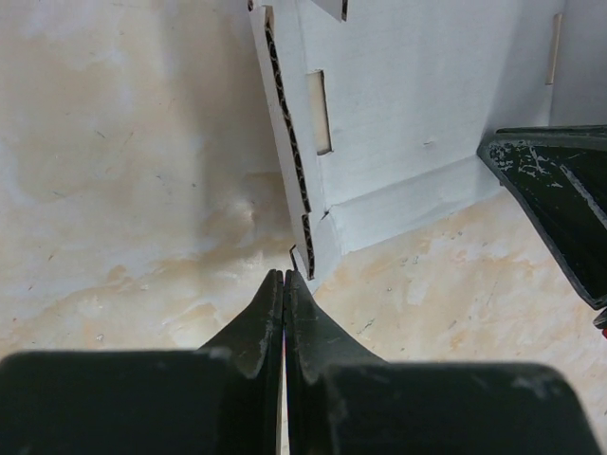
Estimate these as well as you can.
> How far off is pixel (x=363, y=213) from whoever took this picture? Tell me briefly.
About 6.9 inches from the camera.
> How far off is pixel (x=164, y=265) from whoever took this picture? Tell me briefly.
About 5.7 inches from the camera.
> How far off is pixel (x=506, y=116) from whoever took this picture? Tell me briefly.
About 7.5 inches from the camera.
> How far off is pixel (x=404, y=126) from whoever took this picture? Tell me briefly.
About 6.7 inches from the camera.
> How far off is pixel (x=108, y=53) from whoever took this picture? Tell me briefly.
About 4.5 inches from the camera.
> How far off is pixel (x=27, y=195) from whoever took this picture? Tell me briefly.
About 4.6 inches from the camera.
